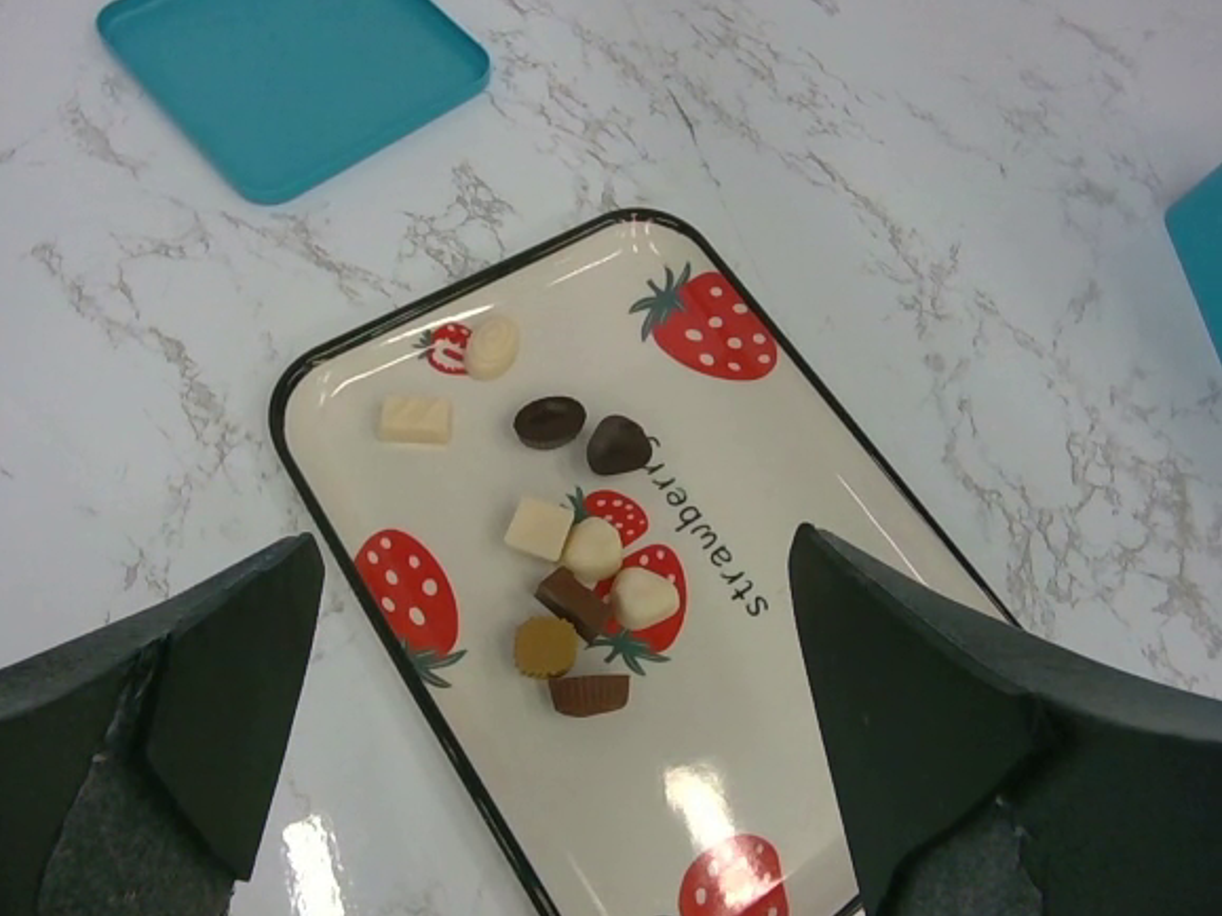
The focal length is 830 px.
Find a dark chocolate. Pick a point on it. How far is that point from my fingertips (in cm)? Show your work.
Where the fingertips would meet: pixel (551, 553), depth ≈ 14.9 cm
Dark chocolate: pixel (560, 594), depth ≈ 38.1 cm
Forward = object depth − fingertip depth = 38.1 − 14.9 = 23.2 cm
Right of the fingertips ≈ 0.1 cm
Down from the fingertips ≈ 4.8 cm
Distance = √(forward² + right² + down²) = √(23.2² + 0.1² + 4.8²) = 23.7 cm
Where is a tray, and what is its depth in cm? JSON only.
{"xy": [663, 817], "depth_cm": 36.5}
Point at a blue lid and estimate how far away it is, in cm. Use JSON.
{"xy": [292, 55], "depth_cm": 52.1}
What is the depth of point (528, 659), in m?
0.37
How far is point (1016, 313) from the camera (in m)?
0.51
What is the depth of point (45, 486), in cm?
39.5
